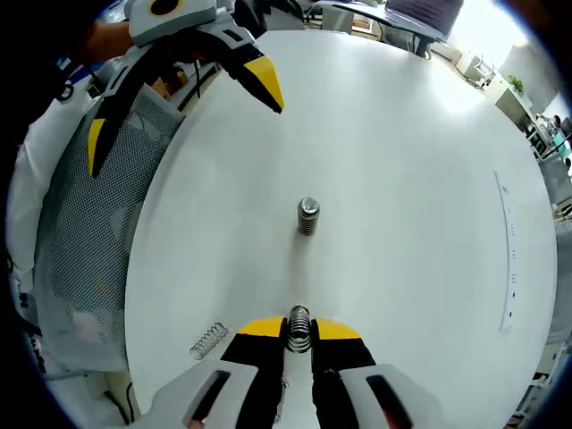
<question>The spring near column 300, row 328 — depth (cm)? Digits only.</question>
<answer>9.9</answer>
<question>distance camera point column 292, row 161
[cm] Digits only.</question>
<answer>20.0</answer>
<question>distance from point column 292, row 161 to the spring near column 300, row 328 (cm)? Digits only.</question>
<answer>16.7</answer>
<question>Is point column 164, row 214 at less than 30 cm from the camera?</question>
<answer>yes</answer>
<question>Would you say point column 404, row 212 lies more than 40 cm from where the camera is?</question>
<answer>no</answer>
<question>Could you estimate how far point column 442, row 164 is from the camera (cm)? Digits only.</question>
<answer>19.7</answer>
